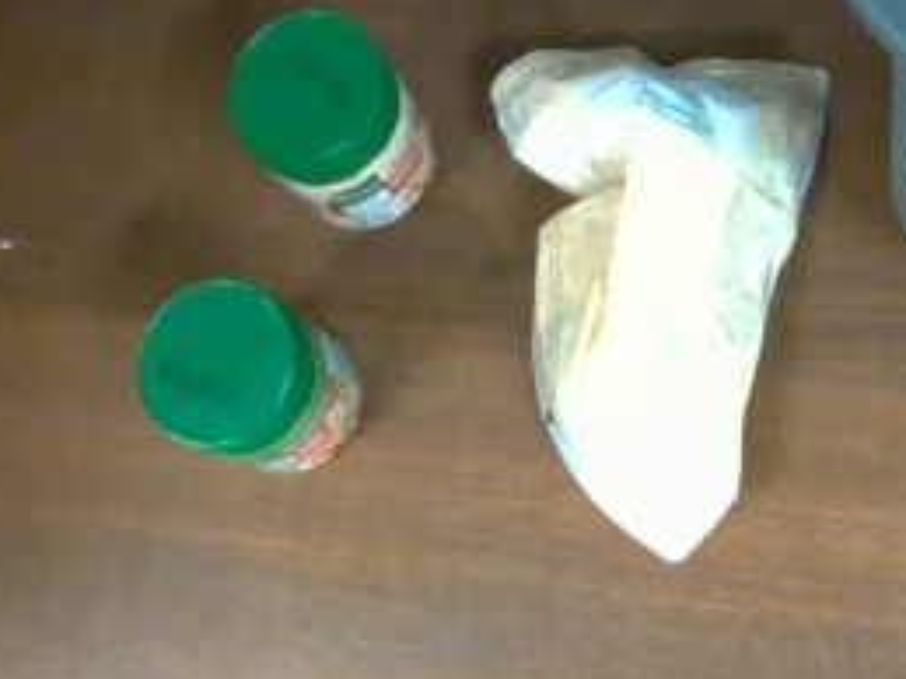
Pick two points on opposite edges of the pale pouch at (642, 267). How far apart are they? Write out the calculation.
Real size ≈ 17.8 cm
Endpoints: (620, 525), (660, 71)
Size in the image = √((660 − 620)² + (525 − 71)²) = 456 px
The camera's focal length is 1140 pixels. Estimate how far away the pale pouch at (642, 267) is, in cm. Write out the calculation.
Distance from the camera = focal length × real size / size in the image = 1140 × 17.8 / 456 = 44.5 cm
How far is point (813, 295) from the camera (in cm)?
46.7
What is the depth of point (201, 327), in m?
0.434
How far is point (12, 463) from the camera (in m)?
0.541
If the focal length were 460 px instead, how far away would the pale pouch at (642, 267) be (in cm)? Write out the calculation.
Distance from the camera = focal length × real size / size in the image = 460 × 17.8 / 456 = 18.0 cm
